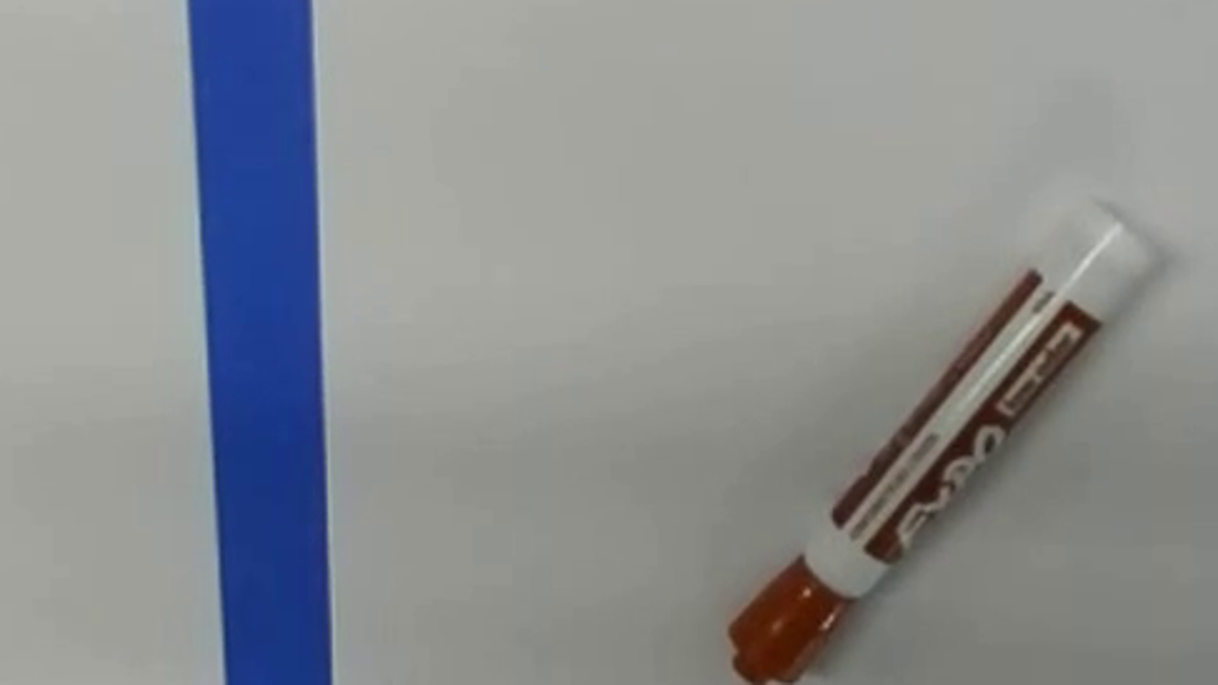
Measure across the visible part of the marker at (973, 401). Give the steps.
True size ~ 12.0 cm
Endpoints: (737, 674), (1129, 223)
Apparent size = sqrt((1129 - 737)**2 + (674 - 223)**2) = 598 px
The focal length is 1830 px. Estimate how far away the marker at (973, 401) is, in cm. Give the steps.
Distance = focal length * true size / apparent size = 1830 * 12.0 / 598 = 36.7 cm
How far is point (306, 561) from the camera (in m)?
0.396
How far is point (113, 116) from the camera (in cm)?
36.1
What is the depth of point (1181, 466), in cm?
38.3
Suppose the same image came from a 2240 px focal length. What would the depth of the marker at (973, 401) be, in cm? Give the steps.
Distance = focal length * true size / apparent size = 2240 * 12.0 / 598 = 44.9 cm
